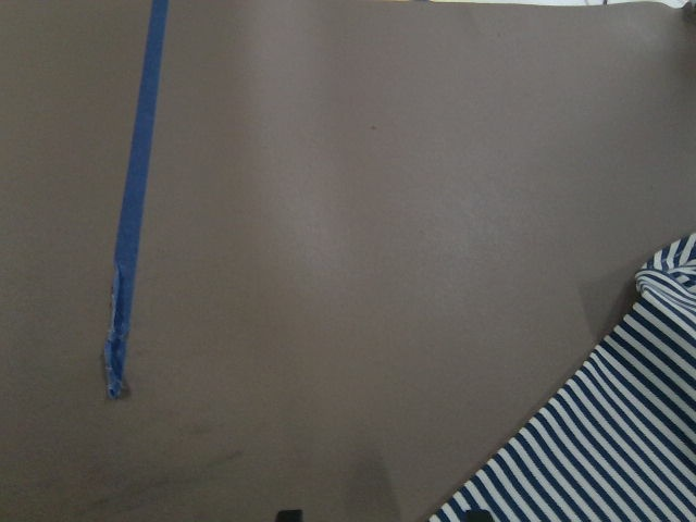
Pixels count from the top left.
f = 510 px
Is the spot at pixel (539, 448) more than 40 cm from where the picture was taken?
nope

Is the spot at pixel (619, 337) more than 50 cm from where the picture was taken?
nope

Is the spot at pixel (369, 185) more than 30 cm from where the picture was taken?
nope

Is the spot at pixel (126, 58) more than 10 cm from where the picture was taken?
yep

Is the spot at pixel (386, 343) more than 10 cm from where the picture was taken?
yep

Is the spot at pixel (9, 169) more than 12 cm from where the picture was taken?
yep

